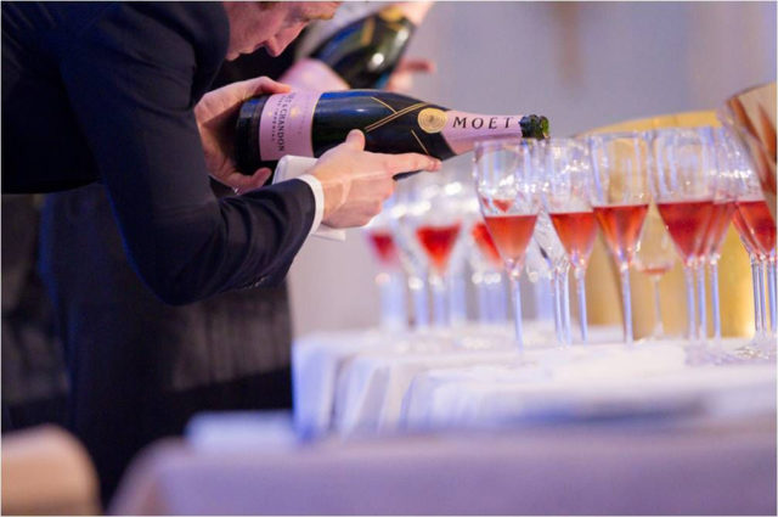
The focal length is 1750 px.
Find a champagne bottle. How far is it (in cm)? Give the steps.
Position in the image: (364, 114)
Edge pixels: (237, 127), (546, 124)
Apparent span = sqrt((546 - 237)^2 + (127 - 124)^2) = 309 px
True span ≈ 33.0 cm
Depth = focal length * true span / apparent span = 1750 * 33.0 / 309 = 186.9 cm
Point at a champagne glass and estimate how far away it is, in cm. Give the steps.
Position in the image: (620, 200)
Edge pixels: (618, 134), (627, 343)
Apparent span = sqrt((627 - 618)^2 + (343 - 134)^2) = 209 px
True span ≈ 20.0 cm
Depth = focal length * true span / apparent span = 1750 * 20.0 / 209 = 167.5 cm
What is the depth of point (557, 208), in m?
1.722
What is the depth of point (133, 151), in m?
1.551
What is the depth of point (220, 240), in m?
1.594
